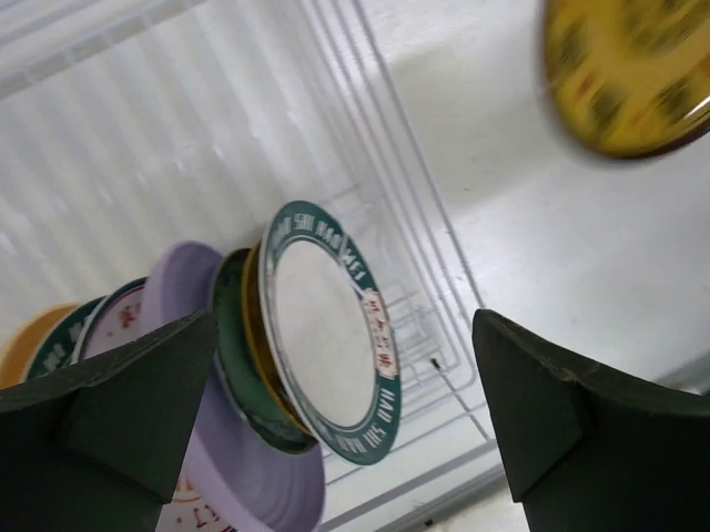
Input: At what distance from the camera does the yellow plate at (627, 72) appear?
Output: Estimated at 35.9 cm.
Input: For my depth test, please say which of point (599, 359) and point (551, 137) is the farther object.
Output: Point (599, 359) is more distant.
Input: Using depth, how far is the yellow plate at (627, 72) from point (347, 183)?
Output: The distance is about 25.1 cm.
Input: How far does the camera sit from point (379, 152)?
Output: The camera is 36.2 cm from point (379, 152).
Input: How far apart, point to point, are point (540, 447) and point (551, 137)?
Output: approx 34.8 cm
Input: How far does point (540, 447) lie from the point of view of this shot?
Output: Roughly 9.6 cm.
